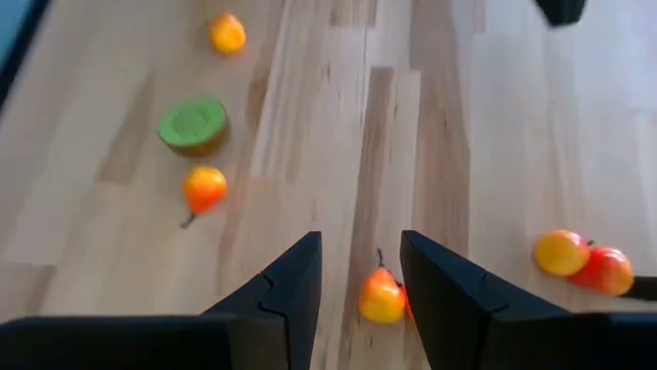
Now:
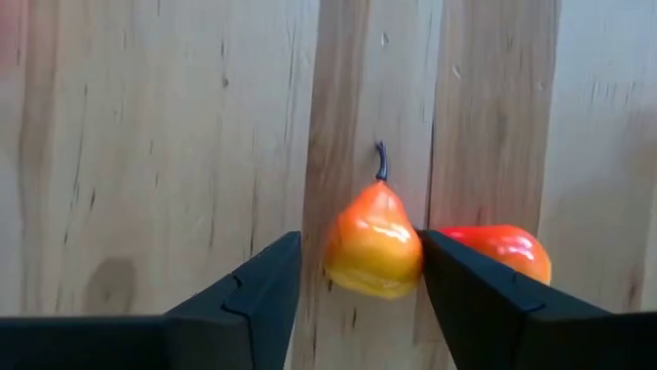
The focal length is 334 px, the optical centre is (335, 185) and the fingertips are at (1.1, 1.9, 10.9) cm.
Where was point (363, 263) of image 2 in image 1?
[375, 308]
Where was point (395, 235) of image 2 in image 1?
[389, 294]
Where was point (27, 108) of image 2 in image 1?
[224, 232]
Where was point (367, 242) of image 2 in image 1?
[377, 297]
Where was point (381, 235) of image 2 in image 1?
[383, 293]
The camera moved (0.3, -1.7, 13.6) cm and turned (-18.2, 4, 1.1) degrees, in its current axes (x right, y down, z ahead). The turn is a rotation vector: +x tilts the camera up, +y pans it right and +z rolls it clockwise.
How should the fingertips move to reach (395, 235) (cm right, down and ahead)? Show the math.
Same point in image 1: (389, 294)
Lens distortion: small
Corrected for the turn = (389, 294) rotated by (18.2, -4, -1.1) degrees = (364, 183)
Parallax in y = 183 − 235 = -52 px
Pixels from centre = 183 − 185 = -2 px
Depth = (focal length × move down − pixels from centre × move ahead) / parallax = (334 × (-1.7) − (-2) × 13.6) / (-52) = (-567.8 − (-27.2)) / (-52) = -540.6 / (-52) = 10.4 cm
Right of the camera = (x − centre x) × depth / focal length = (395 − 335) × 10.4 / 334 = 1.9 cm
Down from the camera = (y − centre y) × depth / focal length = (235 − 185) × 10.4 / 334 = 1.6 cm
Offset = (right, down, depth) − fingertips = (1.9, 1.6, 10.4) − (1.1, 1.9, 10.9) = (0.8, -0.3, -0.5) cm
Between the fingers? yes
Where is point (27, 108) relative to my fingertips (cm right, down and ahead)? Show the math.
Same point in image 1: (224, 232)
Lens distortion: small
Corrected for the turn = (224, 232) rotated by (18.2, -4, -1.1) degrees = (197, 127)
Parallax in x = 197 − 27 = 170 px
Pixels from centre = 197 − 335 = -138 px
Depth = (focal length × move right − pixels from centre × move ahead) / parallax = (334 × 0.3 − (-138) × 13.6) / 170 = (100.2 − (-1876.8)) / 170 = 1977 / 170 = 11.6 cm
Right of the camera ≈ -10.9 cm
Down from the camera ≈ -2.7 cm
Offset = (right, down, depth) − fingertips = (-10.9, -2.7, 11.6) − (1.1, 1.9, 10.9) = (-12.0, -4.6, 0.7) cm
Between the fingers? no
